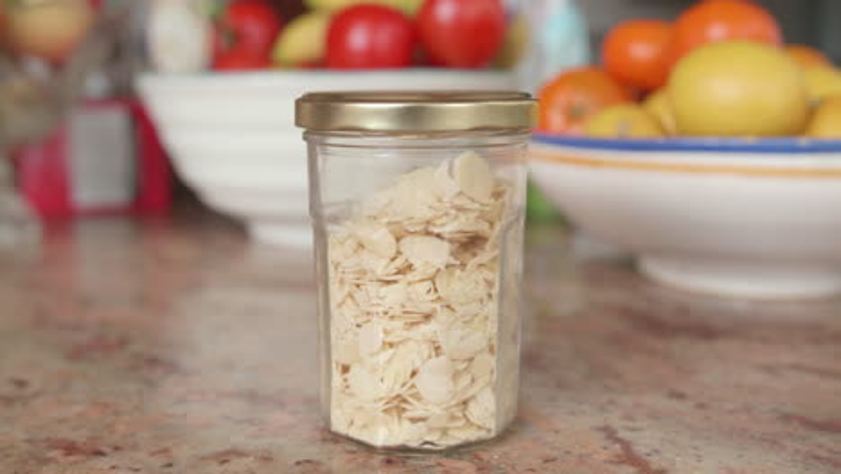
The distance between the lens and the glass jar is 53.8 cm.
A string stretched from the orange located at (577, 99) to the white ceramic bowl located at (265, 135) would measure 18.9 cm.
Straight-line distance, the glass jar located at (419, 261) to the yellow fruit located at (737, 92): 26.2 cm.
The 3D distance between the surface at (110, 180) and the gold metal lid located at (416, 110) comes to 62.8 cm.
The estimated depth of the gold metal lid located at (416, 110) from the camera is 52.4 cm.
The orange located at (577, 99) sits 84.7 cm from the camera.
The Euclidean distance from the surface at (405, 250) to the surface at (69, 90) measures 49.6 cm.
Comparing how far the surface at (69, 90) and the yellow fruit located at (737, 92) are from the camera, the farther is the surface at (69, 90).
